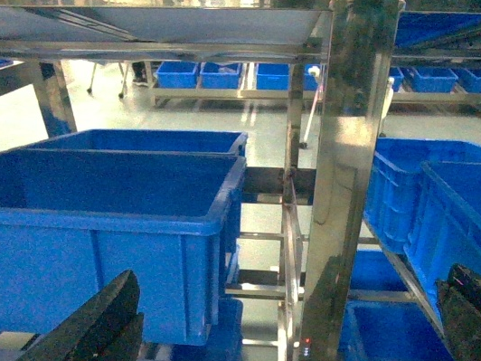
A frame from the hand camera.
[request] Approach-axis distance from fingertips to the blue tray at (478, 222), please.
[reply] The along-axis distance from the fingertips to the blue tray at (478, 222) works out to 26.1 centimetres.
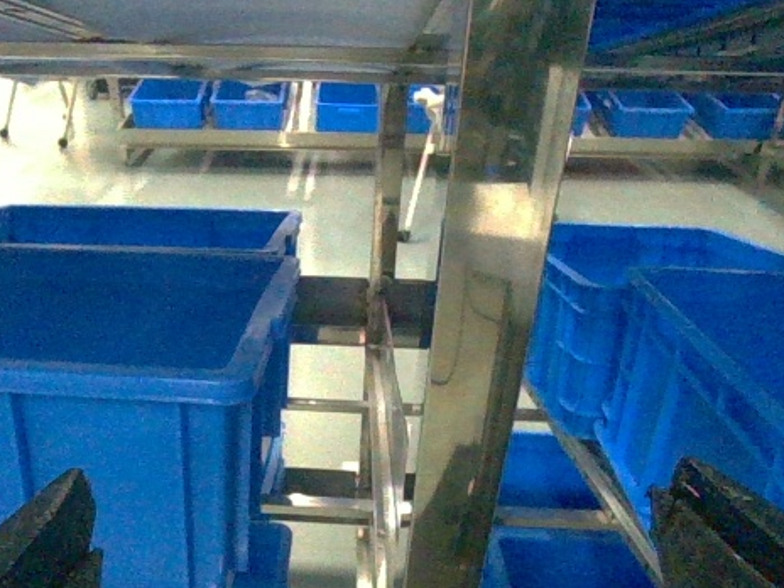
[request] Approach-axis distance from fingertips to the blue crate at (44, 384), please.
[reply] The along-axis distance from the fingertips to the blue crate at (44, 384) works out to 23.9 centimetres.
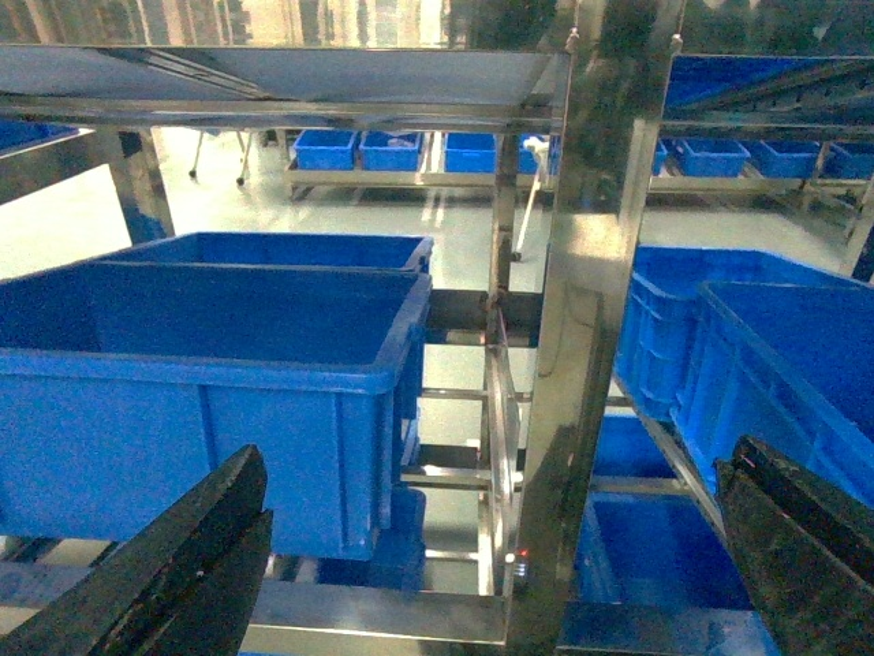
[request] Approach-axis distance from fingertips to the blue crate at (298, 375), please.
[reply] The along-axis distance from the fingertips to the blue crate at (298, 375) works out to 23.6 centimetres.
